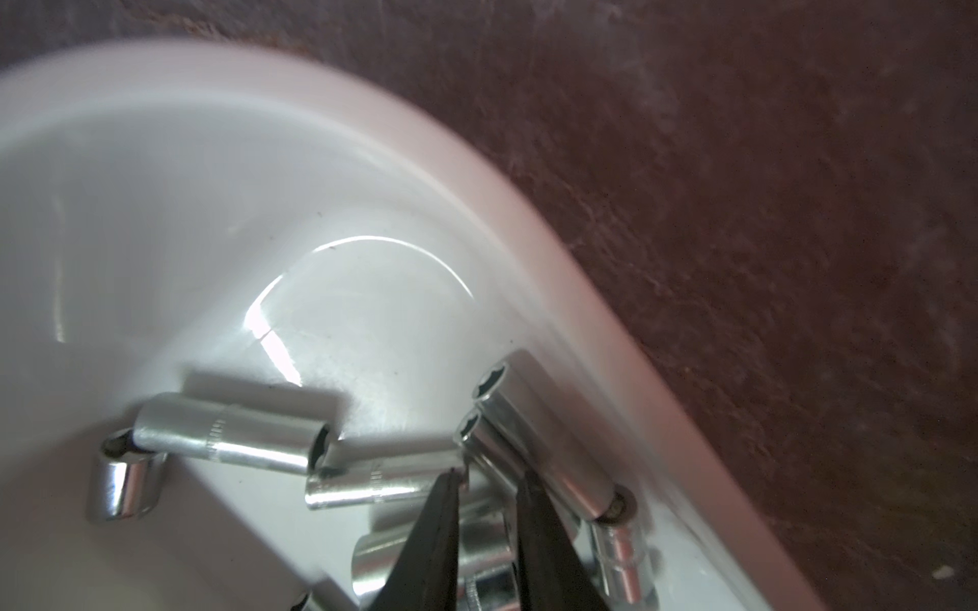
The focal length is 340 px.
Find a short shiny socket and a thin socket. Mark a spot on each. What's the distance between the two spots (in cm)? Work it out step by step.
Short shiny socket: pixel (623, 558), depth ≈ 10.7 cm
Thin socket: pixel (395, 478), depth ≈ 10.2 cm
Offset in the image plane ≈ 7.4 cm
Depth offset = 10.7 - 10.2 = 0.5 cm
Distance = √(offset in the image plane² + depth offset²) = √(7.4² + 0.5²) = 7.4 cm
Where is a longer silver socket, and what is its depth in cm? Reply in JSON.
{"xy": [181, 425], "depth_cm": 9.2}
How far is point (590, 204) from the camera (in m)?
0.102
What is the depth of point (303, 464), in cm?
9.6
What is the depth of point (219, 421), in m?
0.093
